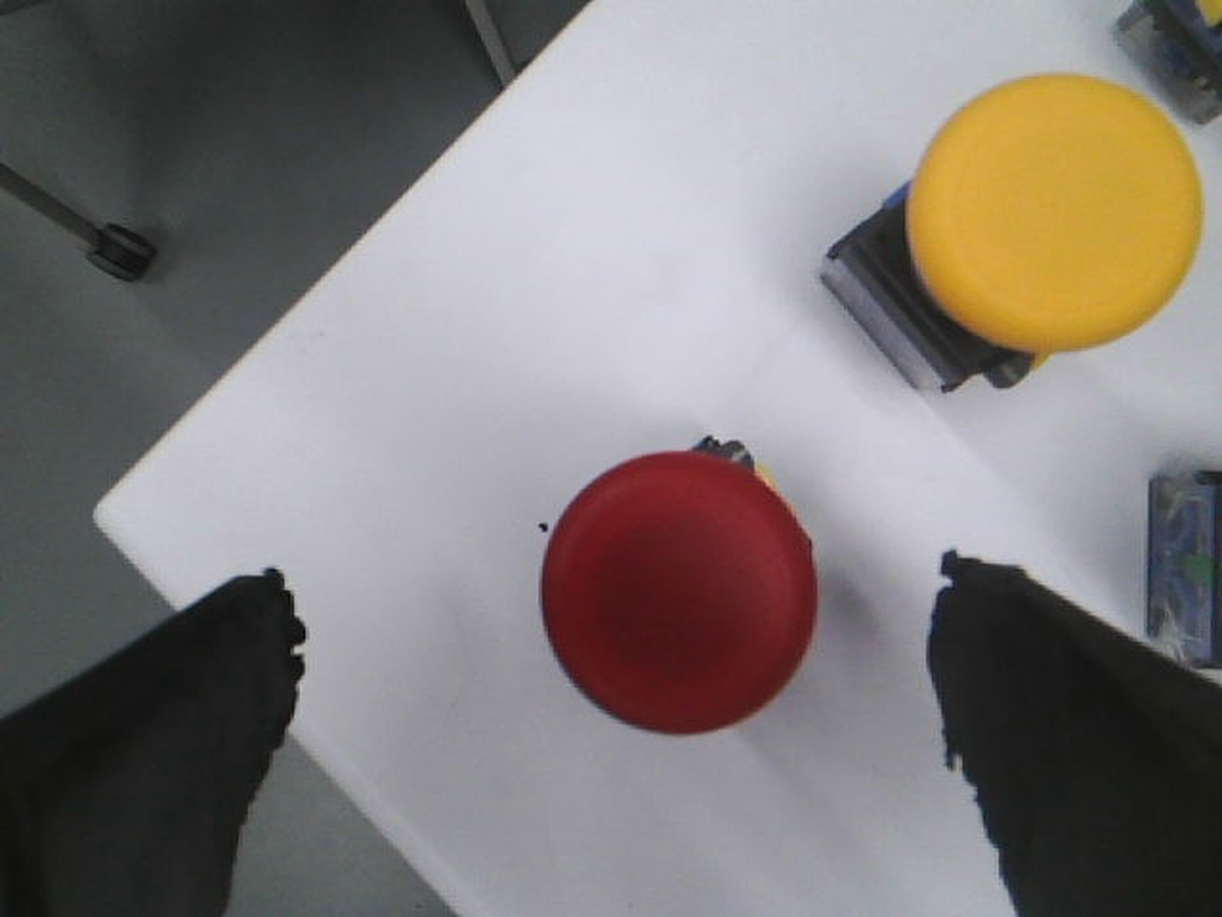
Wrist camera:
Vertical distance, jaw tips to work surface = 0.088 m
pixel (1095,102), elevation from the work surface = 0.075 m
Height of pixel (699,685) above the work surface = 0.075 m
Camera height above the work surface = 0.205 m
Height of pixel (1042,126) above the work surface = 0.075 m
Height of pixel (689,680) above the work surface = 0.075 m
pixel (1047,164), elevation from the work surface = 0.075 m
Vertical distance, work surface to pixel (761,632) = 0.075 m
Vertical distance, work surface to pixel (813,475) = 0.000 m
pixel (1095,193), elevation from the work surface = 0.076 m
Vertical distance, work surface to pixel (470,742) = 0.000 m
